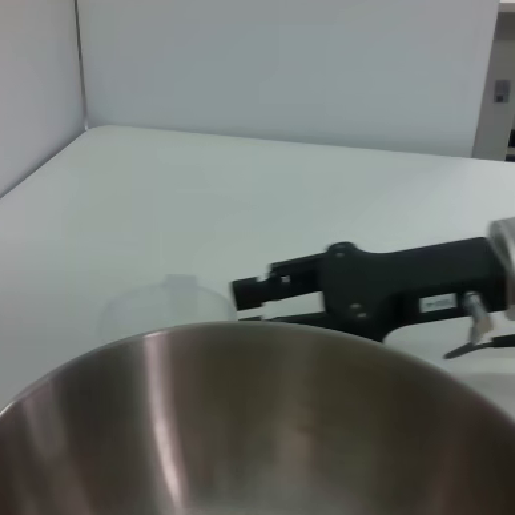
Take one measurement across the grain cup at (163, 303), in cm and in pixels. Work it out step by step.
Actual size: about 8.6 cm
Opposite edges: (101, 315), (219, 294)
Apparent size = sqrt((219 - 101)^2 + (315 - 294)^2) = 120 px
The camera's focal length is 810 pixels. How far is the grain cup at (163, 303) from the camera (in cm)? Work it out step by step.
Distance = focal length * actual size / apparent size = 810 * 8.6 / 120 = 58.0 cm
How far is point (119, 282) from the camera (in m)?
0.597
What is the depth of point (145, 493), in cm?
39.0
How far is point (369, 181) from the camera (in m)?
0.736
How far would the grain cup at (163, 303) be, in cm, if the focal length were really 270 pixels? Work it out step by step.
Distance = focal length * actual size / apparent size = 270 * 8.6 / 120 = 19.4 cm
